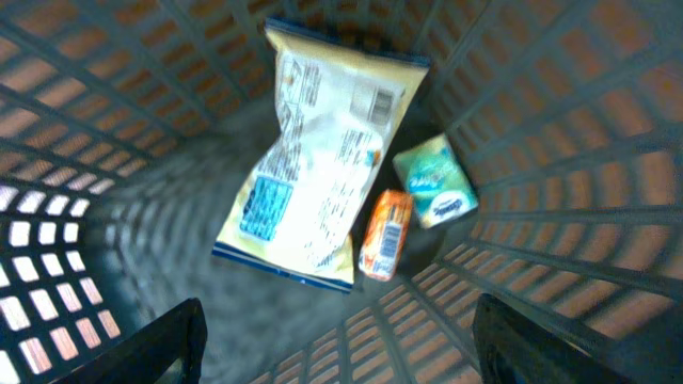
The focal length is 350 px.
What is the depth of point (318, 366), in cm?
26.4
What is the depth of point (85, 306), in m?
0.307
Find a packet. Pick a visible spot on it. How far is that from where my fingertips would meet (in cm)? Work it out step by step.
Where the fingertips would meet: pixel (339, 315), depth: about 9.5 cm
Packet: pixel (345, 89), depth: about 27.8 cm
Ahead = object depth - fingertip depth = 27.8 - 9.5 = 18.3 cm
Right of the fingertips: about 0.3 cm
Down from the fingertips: about -11.7 cm
Total distance = sqrt(ahead^2 + right^2 + down^2) = sqrt(18.3^2 + 0.3^2 + (-11.7)^2) = 21.7 cm
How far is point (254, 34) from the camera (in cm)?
26.9
